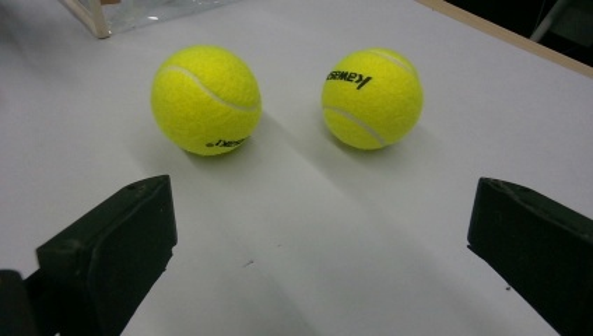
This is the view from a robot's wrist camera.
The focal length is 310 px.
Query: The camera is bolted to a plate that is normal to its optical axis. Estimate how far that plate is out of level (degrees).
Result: 39 deg.
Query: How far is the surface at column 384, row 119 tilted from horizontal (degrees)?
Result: 73 deg.
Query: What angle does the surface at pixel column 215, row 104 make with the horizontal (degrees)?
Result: 53 deg.
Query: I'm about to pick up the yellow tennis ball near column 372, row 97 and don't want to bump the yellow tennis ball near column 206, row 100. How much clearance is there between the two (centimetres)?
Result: 4.2 centimetres.
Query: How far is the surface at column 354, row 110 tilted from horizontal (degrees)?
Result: 73 deg.
